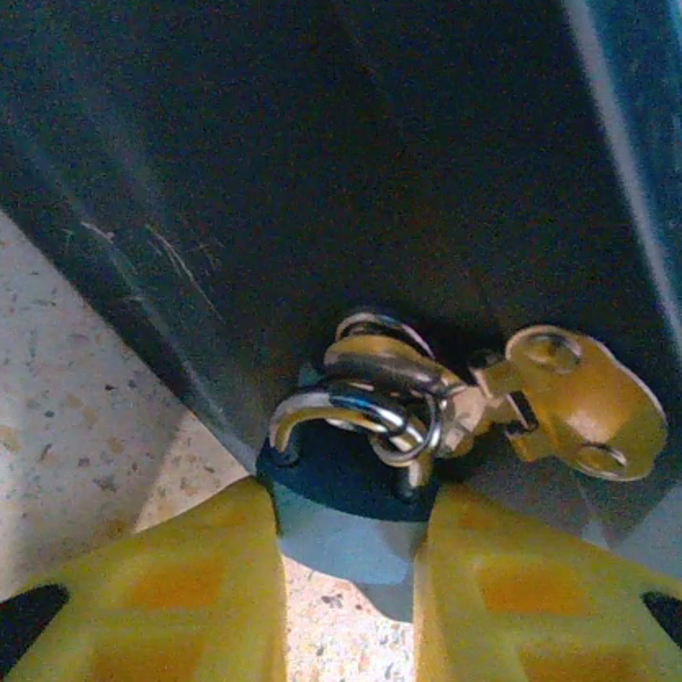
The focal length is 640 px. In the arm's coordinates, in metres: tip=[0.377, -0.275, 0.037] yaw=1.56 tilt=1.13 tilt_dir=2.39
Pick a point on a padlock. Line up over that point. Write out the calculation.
Padlock: pixel (347, 466)
Going straight down, the gripper lands at: (351, 522)
Offset right in the image ≈ -0.010 m
Offset up in the image ≈ 0.008 m
Image right, in the arm's axes = (cos(yaw), sin(yaw)) = (cos(1.56), sin(1.56)) = (0.011, 1.000)
Image up, in the arm's axes = (-sin(yaw), cos(yaw)) = (-1.000, 0.011)
Move = offset right × image right + offset up × image up = -0.010 × (0.011, 1.000) + 0.008 × (-1.000, 0.011) = (-0.008, -0.010) m
Target = tip + move = (0.377, -0.275) + (-0.008, -0.010) = (0.369, -0.285) m
Distance to move = √((-0.008)² + (-0.010)²) = 0.013 m
Lined up before the move (within 0.02 m)? 0.013 < 0.02, so yes
